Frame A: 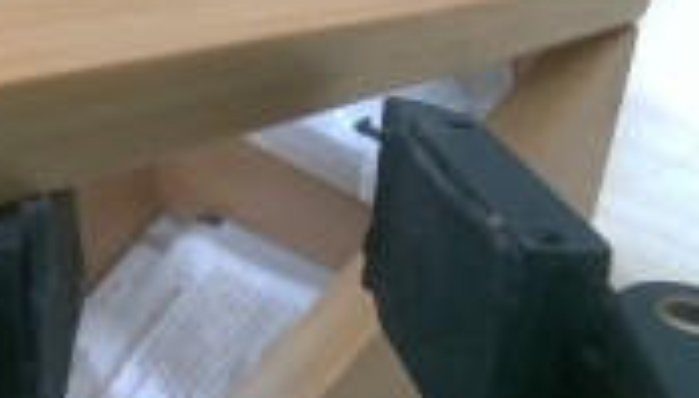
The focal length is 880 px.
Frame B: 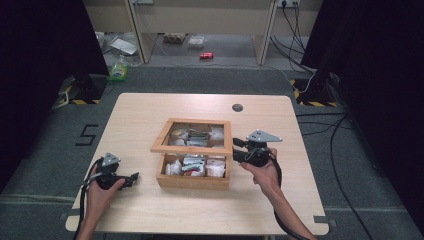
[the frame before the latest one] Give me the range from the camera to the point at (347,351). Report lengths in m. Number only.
0.152
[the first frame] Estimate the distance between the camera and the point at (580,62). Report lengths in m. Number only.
0.201
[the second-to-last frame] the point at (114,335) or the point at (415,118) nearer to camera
point at (415,118)
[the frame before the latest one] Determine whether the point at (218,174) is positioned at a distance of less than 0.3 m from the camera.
Yes.
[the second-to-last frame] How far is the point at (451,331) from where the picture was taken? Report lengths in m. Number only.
0.086
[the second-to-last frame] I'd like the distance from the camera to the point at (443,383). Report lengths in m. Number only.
0.088
